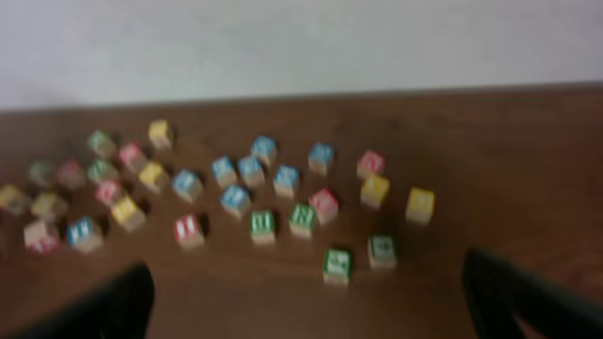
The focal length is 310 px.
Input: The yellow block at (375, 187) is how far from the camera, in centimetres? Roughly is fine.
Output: Estimated at 43 centimetres.
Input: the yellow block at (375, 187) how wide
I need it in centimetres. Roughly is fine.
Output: About 3 centimetres across.
